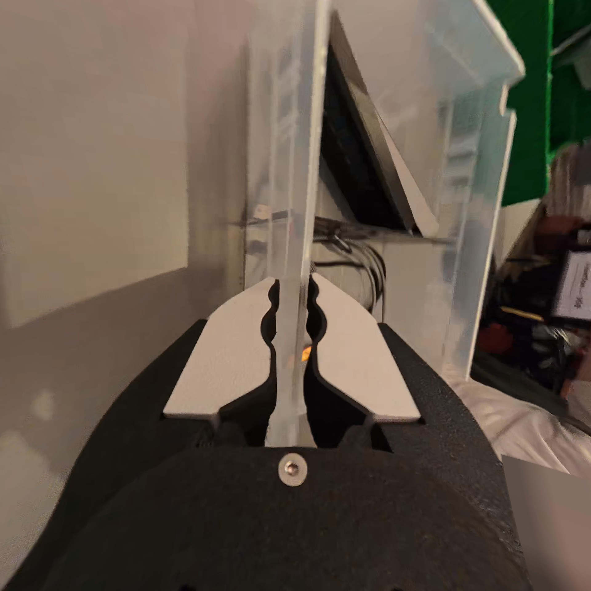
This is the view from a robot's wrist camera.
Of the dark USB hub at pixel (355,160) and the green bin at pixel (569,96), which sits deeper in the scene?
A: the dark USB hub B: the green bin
B
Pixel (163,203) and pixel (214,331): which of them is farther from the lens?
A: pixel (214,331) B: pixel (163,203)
B
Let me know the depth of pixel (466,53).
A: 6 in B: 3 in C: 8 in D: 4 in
C
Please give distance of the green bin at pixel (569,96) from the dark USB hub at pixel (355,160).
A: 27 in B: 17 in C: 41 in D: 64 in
B
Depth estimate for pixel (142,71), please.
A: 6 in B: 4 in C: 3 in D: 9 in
A
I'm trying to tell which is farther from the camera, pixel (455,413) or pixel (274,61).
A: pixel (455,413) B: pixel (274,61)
B
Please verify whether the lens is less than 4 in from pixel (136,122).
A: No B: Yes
A
